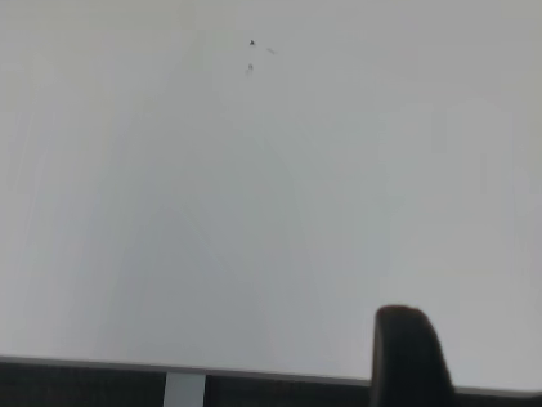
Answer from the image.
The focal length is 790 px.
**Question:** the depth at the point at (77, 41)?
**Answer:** 564 mm.

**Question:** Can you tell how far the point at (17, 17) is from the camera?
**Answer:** 572 mm.

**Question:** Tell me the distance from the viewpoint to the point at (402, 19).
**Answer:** 576 mm.

